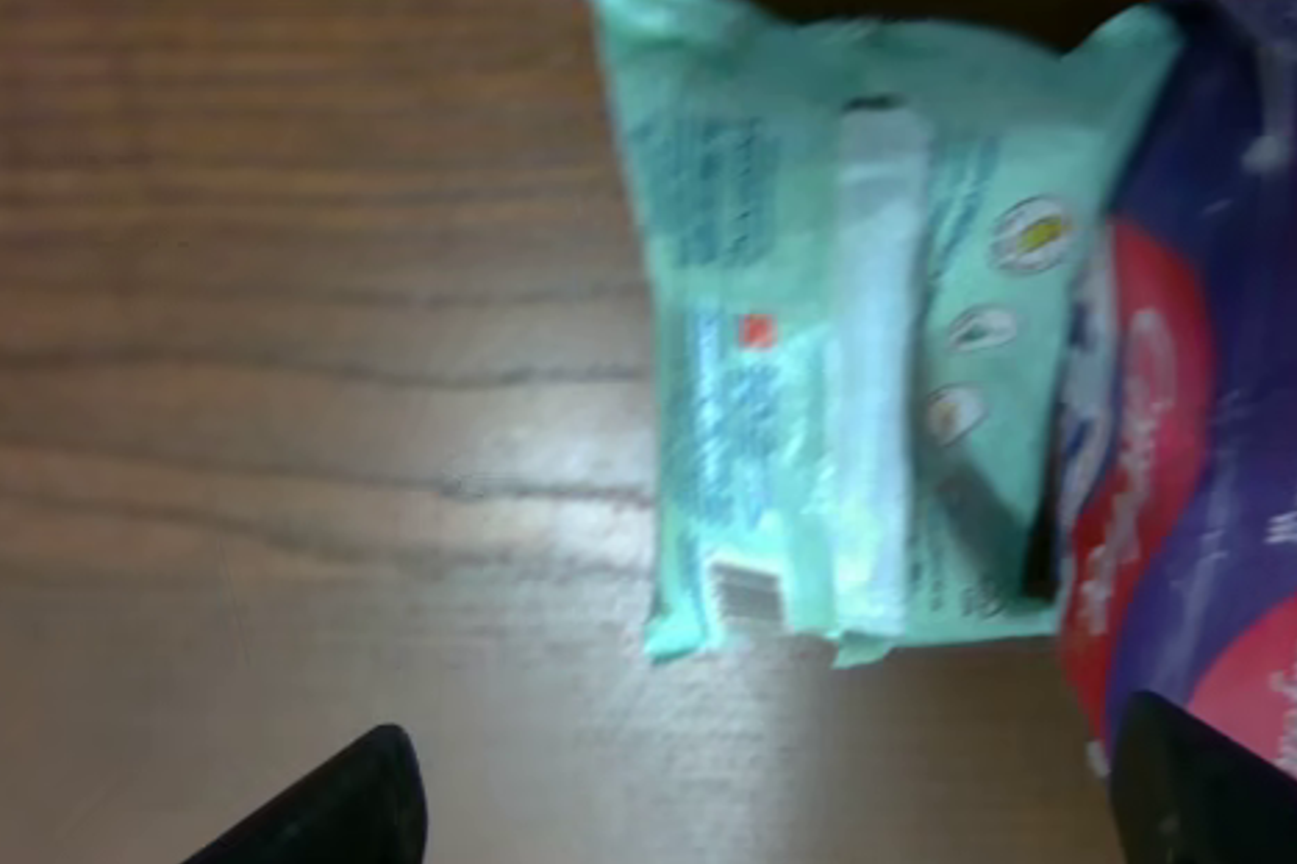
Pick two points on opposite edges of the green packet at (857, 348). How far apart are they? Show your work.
Actual span ~ 10.4 cm
Endpoints: (835, 640), (882, 22)
Apparent span = sqrt((882 - 835)**2 + (640 - 22)**2) = 620 px
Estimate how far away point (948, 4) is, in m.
0.141
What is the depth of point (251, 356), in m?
0.178
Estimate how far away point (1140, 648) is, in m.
0.132
